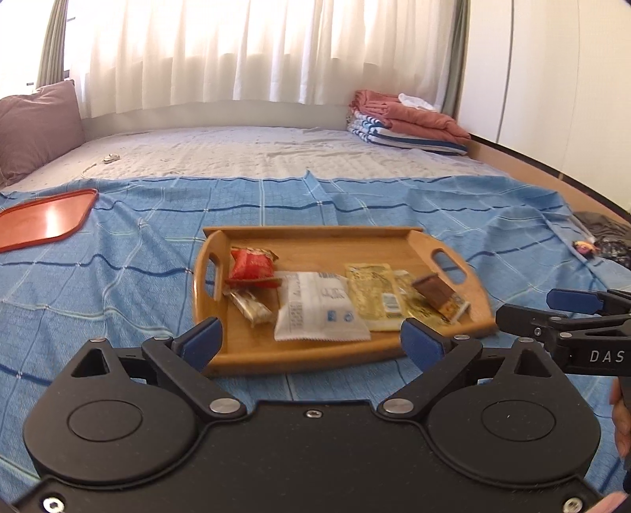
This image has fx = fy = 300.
Input: So how far is the point at (249,221) from the point at (364,86) (millimetres)? Digits only.
Output: 1384
Input: So how far is the point at (144,172) from the point at (506,171) (millimetres)? Digits only.
Output: 1451
Input: So how far is the point at (89,88) from the point at (236,221) (millimetres)? Digits only.
Output: 1458
Input: Tell me the distance between the camera and the point at (236,221). Use millimetres. Digits only.
Output: 499
Input: How much extra depth does the point at (305,23) have over the point at (144,172) (millimetres)? Digits only.
Output: 441
Input: Tell me which of the point at (506,171) and the point at (249,221) is more distant from the lens.
Output: point at (506,171)
Input: What's the distance from my viewpoint to the point at (364,86) (millimetres)? Digits only.
Output: 1467
